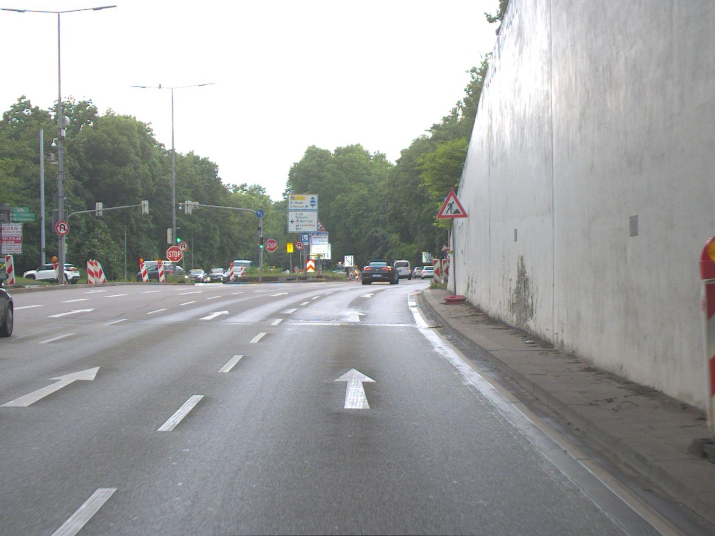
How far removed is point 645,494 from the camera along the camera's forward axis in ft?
31.9

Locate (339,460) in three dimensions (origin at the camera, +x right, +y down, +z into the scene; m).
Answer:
(-0.13, 1.36, 10.86)

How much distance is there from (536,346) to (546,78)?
4.71 meters

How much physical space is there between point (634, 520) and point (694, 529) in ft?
1.48

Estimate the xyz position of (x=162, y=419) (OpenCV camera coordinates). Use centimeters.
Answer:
(-169, 130, 1322)

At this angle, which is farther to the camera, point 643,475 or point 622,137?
point 622,137

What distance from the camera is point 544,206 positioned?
24.2 m

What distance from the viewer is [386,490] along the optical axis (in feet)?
31.4

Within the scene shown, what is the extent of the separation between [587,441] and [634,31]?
19.7 ft

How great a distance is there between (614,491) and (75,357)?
36.5 ft

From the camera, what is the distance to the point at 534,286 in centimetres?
2528

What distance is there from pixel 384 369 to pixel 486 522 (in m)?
10.4

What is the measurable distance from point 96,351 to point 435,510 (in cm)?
1233

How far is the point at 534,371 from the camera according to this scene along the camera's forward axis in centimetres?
1750

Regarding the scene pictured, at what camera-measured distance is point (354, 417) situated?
1351 cm

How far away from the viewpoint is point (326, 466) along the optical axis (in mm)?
10438

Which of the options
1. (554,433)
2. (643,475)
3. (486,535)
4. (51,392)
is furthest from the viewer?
(51,392)

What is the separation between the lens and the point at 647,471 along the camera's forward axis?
33.7 ft

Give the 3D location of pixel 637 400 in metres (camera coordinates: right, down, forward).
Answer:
(2.56, 1.21, 14.06)

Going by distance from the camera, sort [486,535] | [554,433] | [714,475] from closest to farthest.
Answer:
[486,535], [714,475], [554,433]

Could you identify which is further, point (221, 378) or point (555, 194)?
point (555, 194)

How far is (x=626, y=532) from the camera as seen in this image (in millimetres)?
8213

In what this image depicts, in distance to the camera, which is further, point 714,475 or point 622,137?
point 622,137
